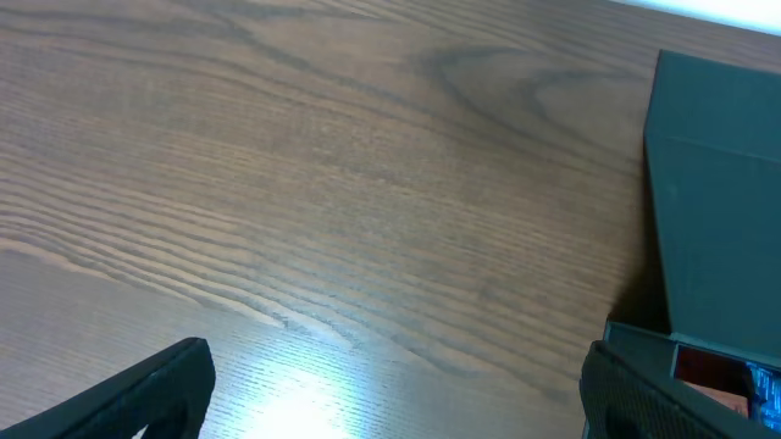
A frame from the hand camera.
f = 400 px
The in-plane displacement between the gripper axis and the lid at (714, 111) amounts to twenty-eight centimetres right and one centimetre up.
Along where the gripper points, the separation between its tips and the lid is twenty-eight centimetres.
